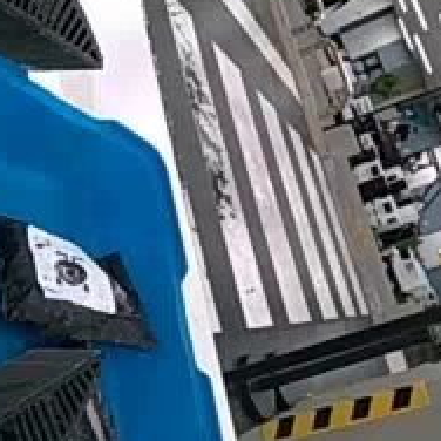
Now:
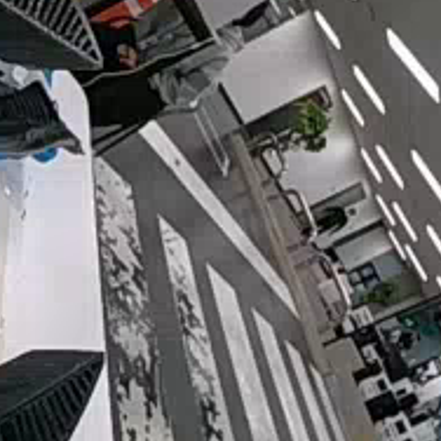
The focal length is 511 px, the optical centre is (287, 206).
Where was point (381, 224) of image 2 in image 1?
[391, 10]
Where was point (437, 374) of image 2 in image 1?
[428, 164]
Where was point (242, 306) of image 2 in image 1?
[247, 86]
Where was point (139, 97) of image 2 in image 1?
out of view
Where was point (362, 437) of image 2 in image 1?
[352, 213]
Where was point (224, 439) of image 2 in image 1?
[232, 203]
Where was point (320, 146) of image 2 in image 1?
out of view
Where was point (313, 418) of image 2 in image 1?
[309, 194]
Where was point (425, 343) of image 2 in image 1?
[421, 135]
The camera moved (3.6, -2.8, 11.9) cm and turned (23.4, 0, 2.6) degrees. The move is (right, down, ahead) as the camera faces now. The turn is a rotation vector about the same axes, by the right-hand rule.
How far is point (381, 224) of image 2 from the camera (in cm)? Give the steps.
Same point in image 1: (391, 10)
Lens distortion: small
Corrected for the turn = (391, 10) rotated by (-23.4, 0, -2.6) degrees = (380, 223)
Shift in x = 380 − 381 = -1 px, too small to triangulate
Estimated depth ≈ 818.5 cm
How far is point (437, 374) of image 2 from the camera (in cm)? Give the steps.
Same point in image 1: (428, 164)
Lens distortion: small
Corrected for the turn = (428, 164) rotated by (-23.4, 0, -2.6) degrees = (438, 372)
Shift in y = 372 − 374 = -2 px, too small to triangulate
Estimated depth ≈ 879.8 cm
